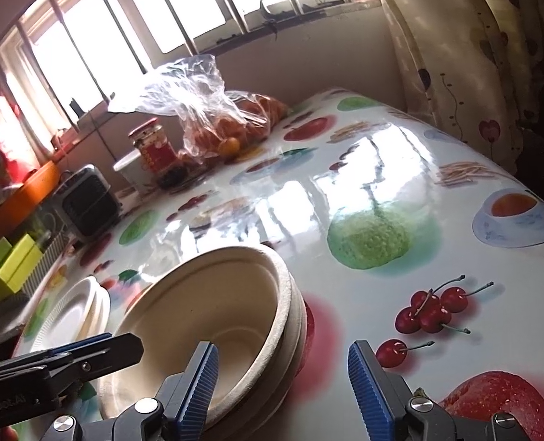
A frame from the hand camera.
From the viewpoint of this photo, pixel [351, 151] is 36.0cm away.
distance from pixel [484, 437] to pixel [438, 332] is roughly 9.4cm
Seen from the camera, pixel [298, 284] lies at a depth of 21.7cm.
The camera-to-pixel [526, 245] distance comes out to 14.8cm.
